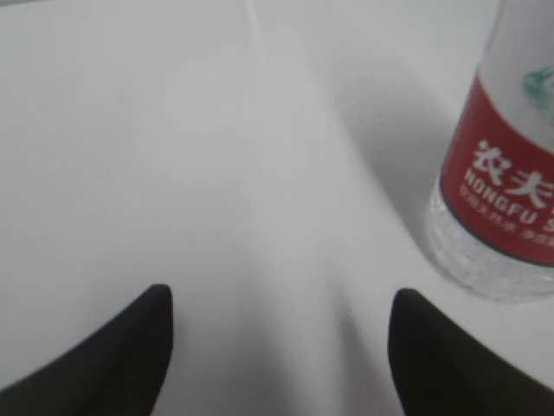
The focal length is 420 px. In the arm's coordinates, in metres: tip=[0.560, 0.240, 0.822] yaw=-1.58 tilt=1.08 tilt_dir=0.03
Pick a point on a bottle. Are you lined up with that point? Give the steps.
Bottle: at (489, 216)
Going straight down, the gripper lands at: (290, 368)
Error right in the image ≈ 0.066 m
Error up in the image ≈ 0.031 m
Image right, in the arm's axes = (cos(yaw), sin(yaw)) = (cos(-1.58), sin(-1.58)) = (-0.009, -1.000)
Image up, in the arm's axes = (-sin(yaw), cos(yaw)) = (1.000, -0.009)
Move = error right · image right + error up · image up = 0.066 · (-0.009, -1.000) + 0.031 · (1.000, -0.009) = (0.030, -0.066) m
Goal = tip + move = (0.560, 0.240) + (0.030, -0.066) = (0.590, 0.174) m
Distance to move = √(0.030² + (-0.066)²) = 0.072 m
Lined up (within 0.02 m)? 0.072 ≥ 0.02, so no
